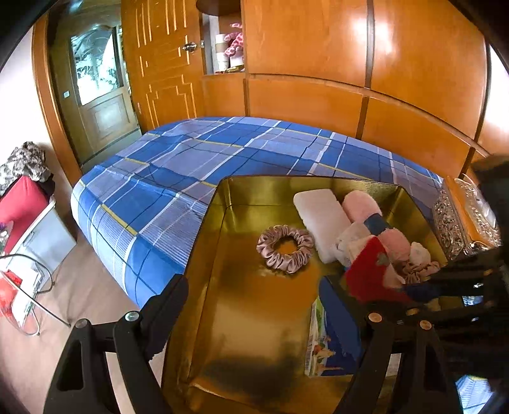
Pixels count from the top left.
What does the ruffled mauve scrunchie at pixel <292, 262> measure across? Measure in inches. Around 2.3 in, I'd say.
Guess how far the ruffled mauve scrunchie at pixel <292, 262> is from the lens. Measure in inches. Roughly 7.6 in from the viewpoint.
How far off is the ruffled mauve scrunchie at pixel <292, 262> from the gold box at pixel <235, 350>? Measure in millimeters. About 105 mm.
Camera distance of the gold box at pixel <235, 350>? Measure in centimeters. Maybe 15.5 cm.
